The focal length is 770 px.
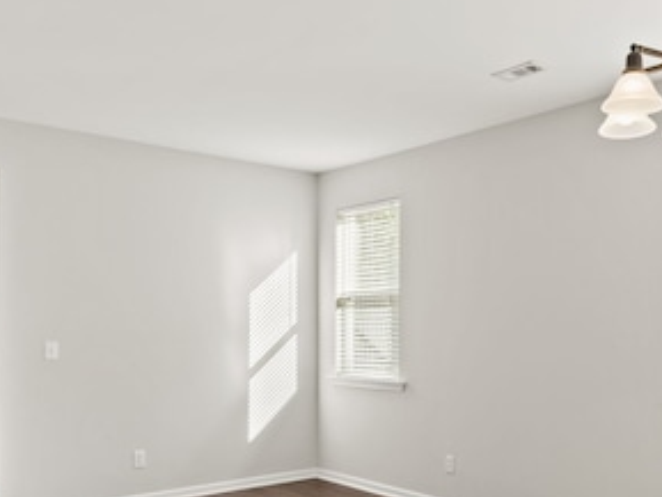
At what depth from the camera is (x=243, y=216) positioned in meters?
6.34

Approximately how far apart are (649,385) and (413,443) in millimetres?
2097

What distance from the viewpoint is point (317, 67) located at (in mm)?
4121

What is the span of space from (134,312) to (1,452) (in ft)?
3.98

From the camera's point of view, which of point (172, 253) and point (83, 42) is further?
point (172, 253)

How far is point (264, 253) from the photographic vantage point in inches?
252

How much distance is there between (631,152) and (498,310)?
1336 millimetres

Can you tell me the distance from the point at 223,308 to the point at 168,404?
828mm

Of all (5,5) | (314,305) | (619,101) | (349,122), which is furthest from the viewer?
(314,305)

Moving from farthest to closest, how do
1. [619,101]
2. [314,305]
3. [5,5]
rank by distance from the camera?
[314,305] → [5,5] → [619,101]

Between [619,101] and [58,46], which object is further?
[58,46]

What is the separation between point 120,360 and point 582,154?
346 centimetres

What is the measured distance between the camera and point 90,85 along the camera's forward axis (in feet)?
15.2

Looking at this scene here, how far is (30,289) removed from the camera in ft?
17.9

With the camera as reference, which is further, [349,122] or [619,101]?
[349,122]

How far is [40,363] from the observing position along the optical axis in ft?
17.8

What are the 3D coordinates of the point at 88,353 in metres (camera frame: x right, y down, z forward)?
(-1.61, 0.74, 5.60)

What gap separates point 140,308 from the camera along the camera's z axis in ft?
19.1

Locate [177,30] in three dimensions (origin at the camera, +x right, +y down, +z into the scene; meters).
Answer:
(-0.64, -0.95, 3.77)

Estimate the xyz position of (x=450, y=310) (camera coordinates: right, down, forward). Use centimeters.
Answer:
(82, 43, 524)

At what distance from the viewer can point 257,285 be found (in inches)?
250

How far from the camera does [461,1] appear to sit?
321 centimetres

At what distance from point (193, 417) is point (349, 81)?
2.95m
